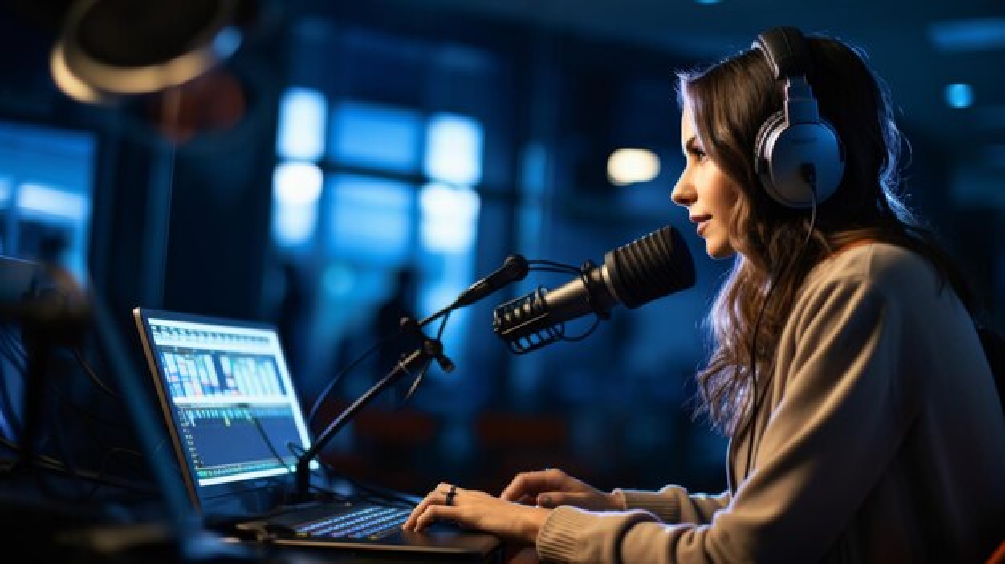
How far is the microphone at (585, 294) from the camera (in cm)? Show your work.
Opposite edges: (498, 338), (689, 251)
True span across the line of sight ≈ 29.3 cm
Apparent span = √((689 - 498)² + (338 - 251)²) = 210 px
Focal length ≈ 910 px
Distance from the camera = focal length × true span / apparent span = 910 × 29.3 / 210 = 127.0 cm
